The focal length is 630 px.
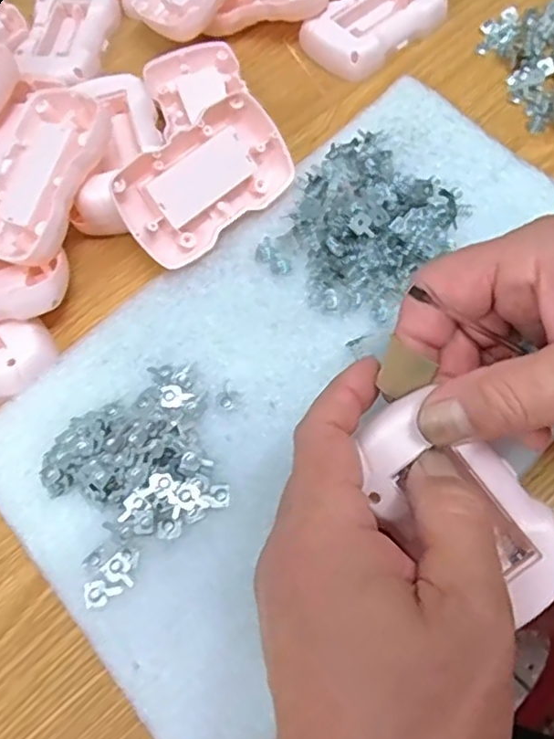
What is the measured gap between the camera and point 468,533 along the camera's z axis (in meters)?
0.187

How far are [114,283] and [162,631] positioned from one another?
17.3 centimetres

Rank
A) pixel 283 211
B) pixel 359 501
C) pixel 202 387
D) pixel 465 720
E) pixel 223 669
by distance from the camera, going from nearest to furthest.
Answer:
pixel 465 720 < pixel 359 501 < pixel 223 669 < pixel 202 387 < pixel 283 211

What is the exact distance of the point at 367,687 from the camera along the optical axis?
0.527ft

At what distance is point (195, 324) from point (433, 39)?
9.44 inches

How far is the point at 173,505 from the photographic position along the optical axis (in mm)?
271

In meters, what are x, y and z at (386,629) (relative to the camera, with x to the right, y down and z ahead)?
(0.029, 0.068, 0.167)

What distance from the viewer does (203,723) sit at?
0.789ft

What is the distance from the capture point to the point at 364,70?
367mm

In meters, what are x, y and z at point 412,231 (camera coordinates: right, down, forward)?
(0.065, -0.066, 0.300)

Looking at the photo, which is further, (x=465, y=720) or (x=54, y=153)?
(x=54, y=153)

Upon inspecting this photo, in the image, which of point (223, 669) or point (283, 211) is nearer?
point (223, 669)

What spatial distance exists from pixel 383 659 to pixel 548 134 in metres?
0.299

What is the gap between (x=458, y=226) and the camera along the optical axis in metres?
0.312

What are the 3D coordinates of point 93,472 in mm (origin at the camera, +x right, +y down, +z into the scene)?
(-78, 44, 275)

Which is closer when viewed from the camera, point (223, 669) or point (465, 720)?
point (465, 720)

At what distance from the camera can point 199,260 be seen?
0.320 m

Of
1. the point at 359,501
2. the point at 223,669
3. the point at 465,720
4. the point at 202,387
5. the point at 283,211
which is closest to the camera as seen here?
the point at 465,720

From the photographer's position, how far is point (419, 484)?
0.674ft

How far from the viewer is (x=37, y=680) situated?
261 mm

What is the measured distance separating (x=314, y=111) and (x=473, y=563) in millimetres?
280

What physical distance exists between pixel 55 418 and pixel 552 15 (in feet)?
1.202

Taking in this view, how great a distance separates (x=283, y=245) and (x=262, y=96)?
0.427 ft
